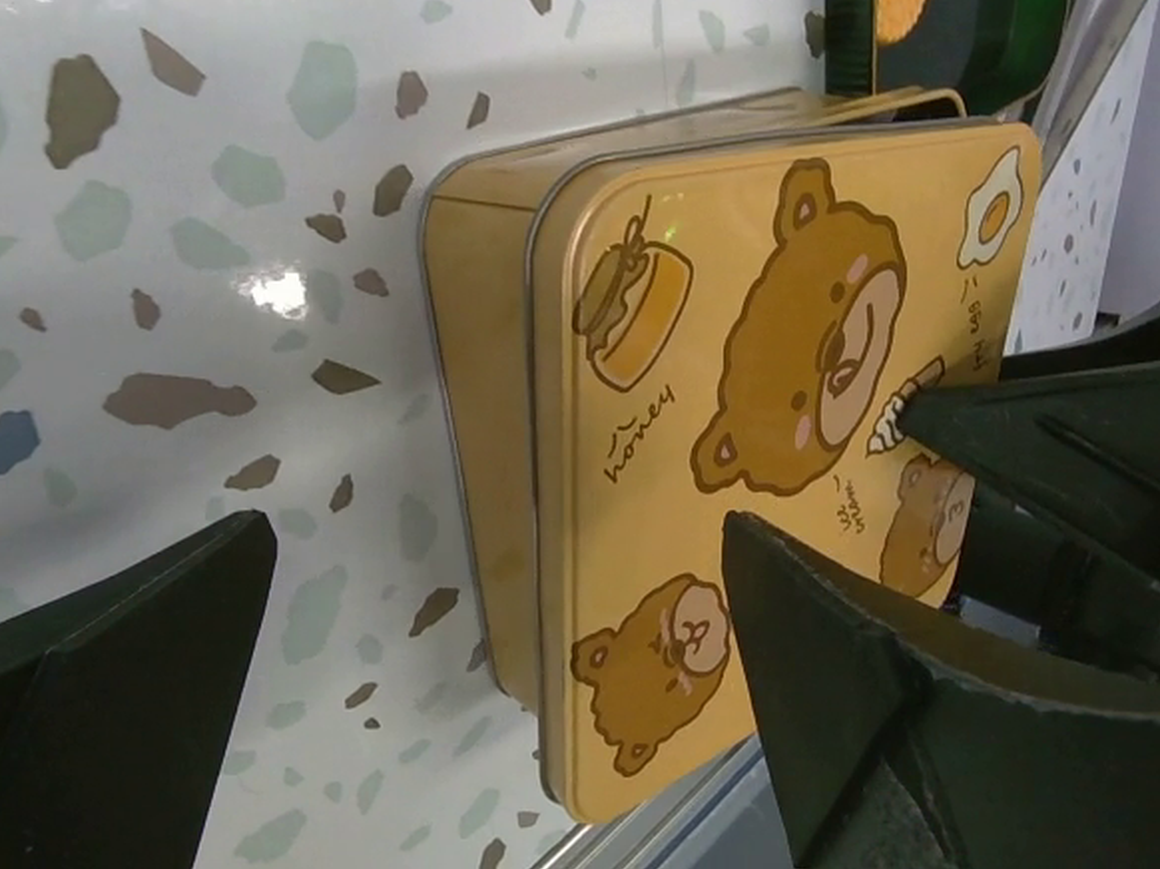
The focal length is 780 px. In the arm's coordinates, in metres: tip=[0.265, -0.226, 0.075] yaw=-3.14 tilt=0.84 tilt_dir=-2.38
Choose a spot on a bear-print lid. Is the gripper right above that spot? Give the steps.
Bear-print lid: at (748, 307)
Spot straight below the gripper: (339, 435)
Gap right in the image ≈ 0.072 m
Gap up in the image ≈ 0.035 m
Image right, in the arm's axes = (cos(yaw), sin(yaw)) = (cos(-3.14), sin(-3.14)) = (-1.000, -0.002)
Image up, in the arm's axes = (-sin(yaw), cos(yaw)) = (0.002, -1.000)
Move = gap right × image right + gap up × image up = 0.072 × (-1.000, -0.002) + 0.035 × (0.002, -1.000) = (-0.072, -0.035) m
Goal = tip + move = (0.265, -0.226) + (-0.072, -0.035) = (0.193, -0.261) m
Distance to move = √((-0.072)² + (-0.035)²) = 0.080 m
Lined up (within 0.02 m)? 0.080 ≥ 0.02, so no
